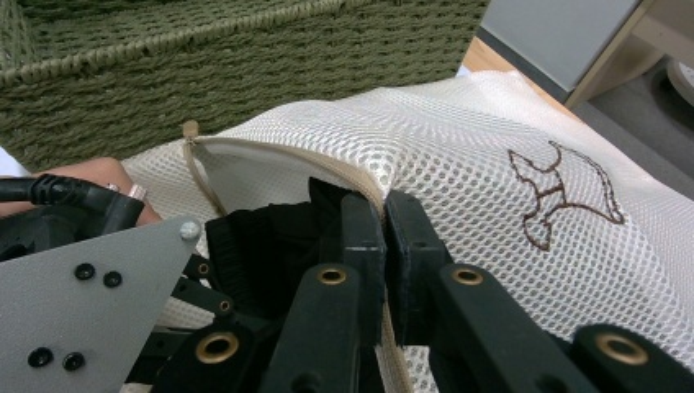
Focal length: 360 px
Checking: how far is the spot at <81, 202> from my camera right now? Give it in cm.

11 cm

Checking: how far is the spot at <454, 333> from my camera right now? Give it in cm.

6 cm

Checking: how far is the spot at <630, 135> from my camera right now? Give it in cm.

128 cm

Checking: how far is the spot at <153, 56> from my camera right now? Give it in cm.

20 cm

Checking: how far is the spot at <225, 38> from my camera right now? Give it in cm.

22 cm

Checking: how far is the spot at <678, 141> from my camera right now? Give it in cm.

129 cm

